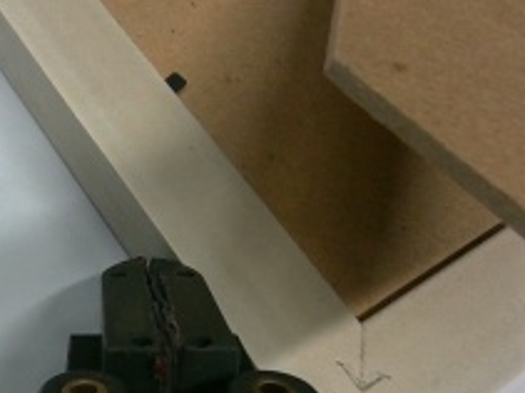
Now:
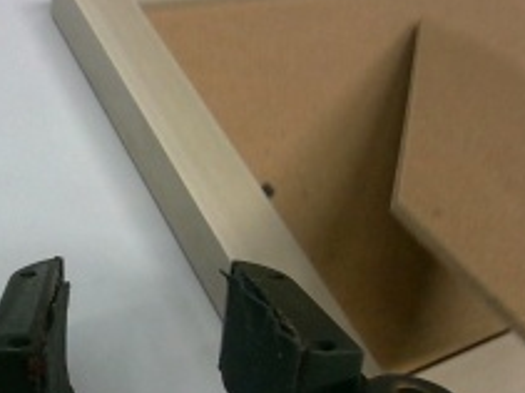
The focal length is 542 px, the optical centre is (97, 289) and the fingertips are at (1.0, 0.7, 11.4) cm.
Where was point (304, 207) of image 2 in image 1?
[228, 99]
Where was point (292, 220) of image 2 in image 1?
[211, 119]
